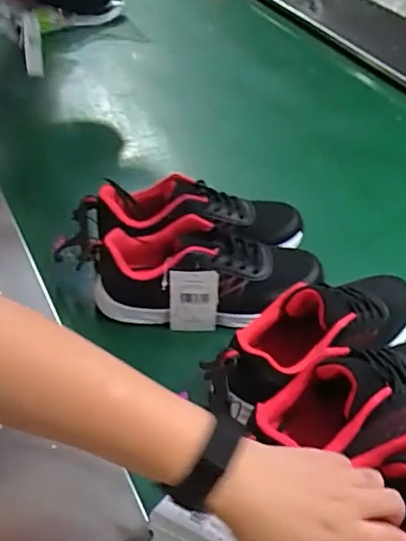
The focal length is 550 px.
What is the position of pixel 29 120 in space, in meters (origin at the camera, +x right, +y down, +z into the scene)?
(-0.320, -0.273, 1.070)

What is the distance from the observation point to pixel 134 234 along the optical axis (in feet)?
2.055

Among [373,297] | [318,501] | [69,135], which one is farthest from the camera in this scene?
[69,135]

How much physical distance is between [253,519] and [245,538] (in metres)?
0.016

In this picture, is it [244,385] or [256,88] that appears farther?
[256,88]

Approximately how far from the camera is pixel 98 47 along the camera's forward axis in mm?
1183

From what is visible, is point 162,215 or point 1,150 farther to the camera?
point 1,150

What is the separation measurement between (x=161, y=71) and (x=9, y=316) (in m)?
0.960

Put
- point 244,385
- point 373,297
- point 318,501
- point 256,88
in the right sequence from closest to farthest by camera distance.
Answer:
point 318,501, point 244,385, point 373,297, point 256,88

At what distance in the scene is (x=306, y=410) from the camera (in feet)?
1.639

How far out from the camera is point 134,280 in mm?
582

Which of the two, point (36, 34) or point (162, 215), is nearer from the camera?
point (162, 215)

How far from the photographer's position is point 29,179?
3.516 ft

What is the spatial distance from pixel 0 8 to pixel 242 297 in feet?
2.896

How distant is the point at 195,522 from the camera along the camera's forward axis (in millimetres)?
417

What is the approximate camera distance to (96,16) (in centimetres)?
122.8

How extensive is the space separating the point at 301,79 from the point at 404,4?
1.412m

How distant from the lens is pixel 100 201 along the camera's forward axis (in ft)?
2.094

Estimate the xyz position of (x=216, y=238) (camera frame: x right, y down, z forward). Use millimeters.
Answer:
(15, -34, 607)

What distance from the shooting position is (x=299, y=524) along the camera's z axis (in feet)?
1.042

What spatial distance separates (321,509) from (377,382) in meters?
0.157

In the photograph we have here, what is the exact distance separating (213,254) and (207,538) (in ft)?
0.921

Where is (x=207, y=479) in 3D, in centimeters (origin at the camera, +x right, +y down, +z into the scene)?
(0.3, 12.5, 31.6)
